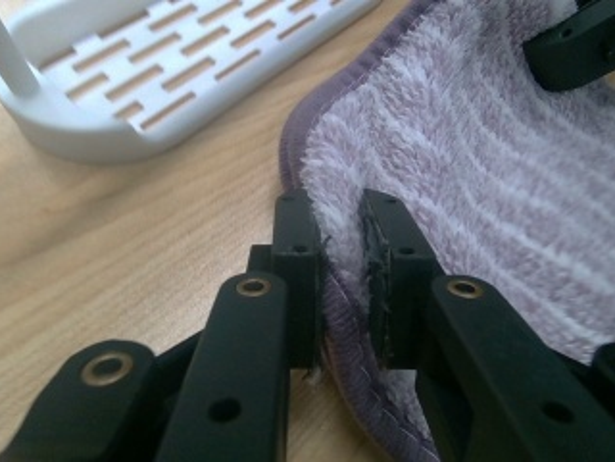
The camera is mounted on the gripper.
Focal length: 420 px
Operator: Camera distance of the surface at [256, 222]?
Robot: approximately 12.4 cm
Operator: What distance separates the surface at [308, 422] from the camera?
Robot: approximately 10.0 cm
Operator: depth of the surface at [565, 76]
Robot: approximately 12.5 cm
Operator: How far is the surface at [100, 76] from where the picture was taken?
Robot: approximately 14.0 cm
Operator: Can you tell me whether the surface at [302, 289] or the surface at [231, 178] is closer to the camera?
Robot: the surface at [302, 289]
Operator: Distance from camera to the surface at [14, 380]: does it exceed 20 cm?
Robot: nope
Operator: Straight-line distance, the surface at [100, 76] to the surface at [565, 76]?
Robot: approximately 14.9 cm
